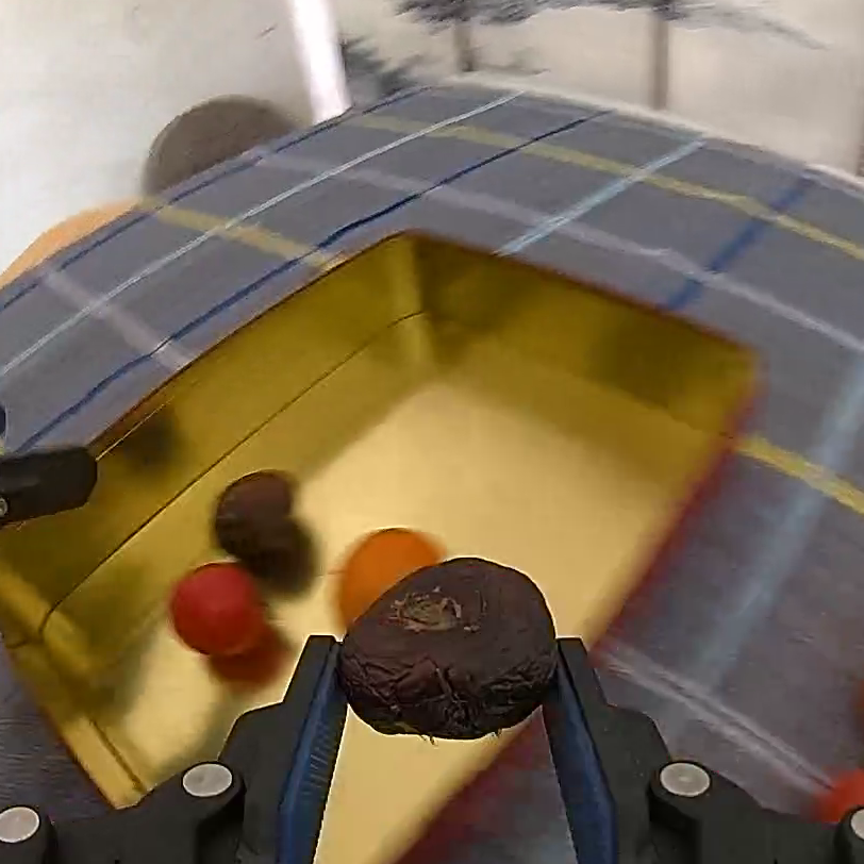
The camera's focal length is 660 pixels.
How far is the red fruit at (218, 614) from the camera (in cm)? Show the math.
Physical span: about 3.0 cm
Edge pixels: (201, 567), (234, 655)
Span in pixels = sqrt((234 - 201)^2 + (655 - 567)^2) = 94 px
Distance = focal length * physical span / span in pixels = 660 * 3.0 / 94 = 21.1 cm
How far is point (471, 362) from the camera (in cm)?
29.0
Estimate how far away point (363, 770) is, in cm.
18.0
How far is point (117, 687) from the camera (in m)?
0.204
